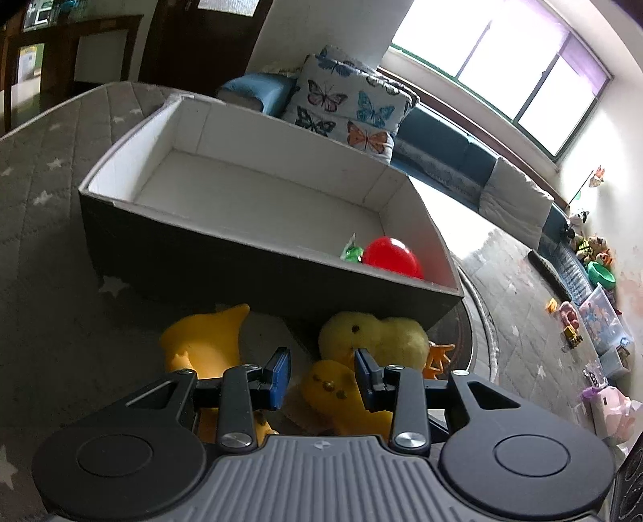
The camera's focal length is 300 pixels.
[INFO] fuzzy yellow chick position in the image: [386, 333]
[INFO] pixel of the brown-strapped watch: not in this picture
[INFO] red ball position in the image: [392, 257]
[INFO] golden plastic duck position in the image: [334, 396]
[INFO] lens-to-dark cardboard box located at [257, 273] distance: 17.5 cm
